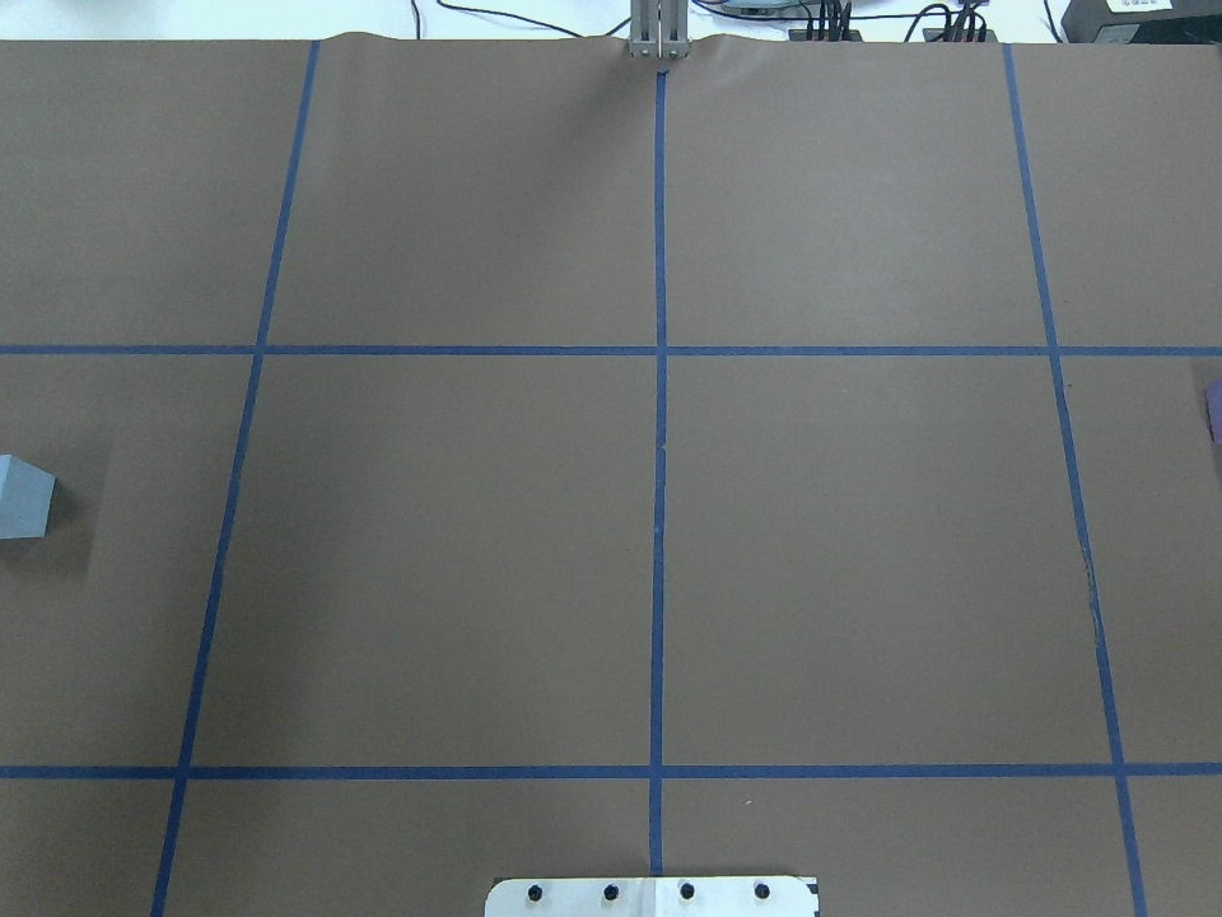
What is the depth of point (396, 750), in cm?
76.2
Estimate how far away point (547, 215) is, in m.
0.958
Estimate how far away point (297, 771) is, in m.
0.757
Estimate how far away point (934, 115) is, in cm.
101.6
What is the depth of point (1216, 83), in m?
1.029
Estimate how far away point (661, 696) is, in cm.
78.1
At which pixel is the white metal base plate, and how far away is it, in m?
(660, 897), 0.705 m
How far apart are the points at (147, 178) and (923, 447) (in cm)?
88.4
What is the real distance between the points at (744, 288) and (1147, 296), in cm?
42.6
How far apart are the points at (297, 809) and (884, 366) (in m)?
0.675
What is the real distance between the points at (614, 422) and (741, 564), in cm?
18.9
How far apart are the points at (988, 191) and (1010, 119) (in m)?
0.107
